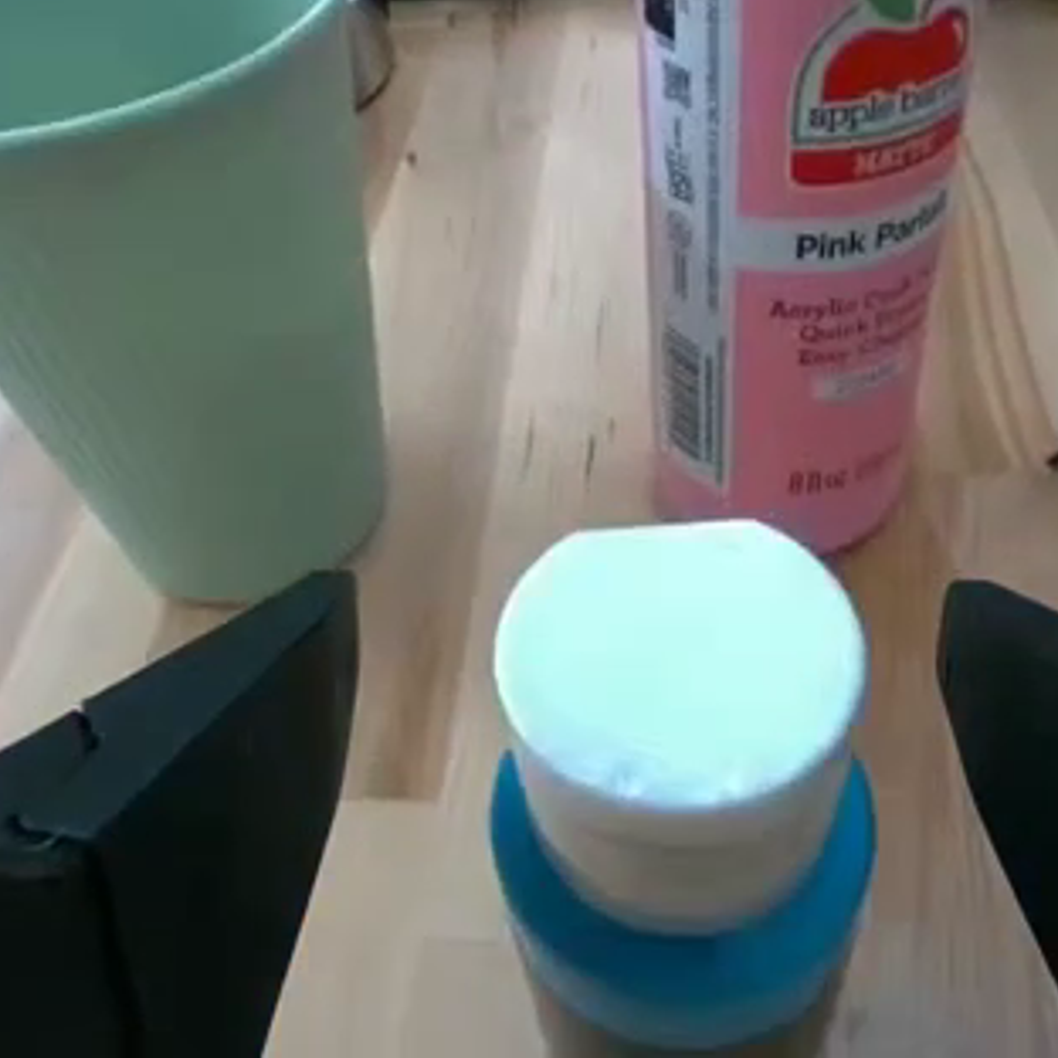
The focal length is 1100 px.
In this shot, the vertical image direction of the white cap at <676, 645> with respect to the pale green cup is down.
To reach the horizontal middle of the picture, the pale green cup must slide right.
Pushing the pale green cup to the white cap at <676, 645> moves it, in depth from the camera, closer
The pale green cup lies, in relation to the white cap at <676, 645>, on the left side of it in the image.
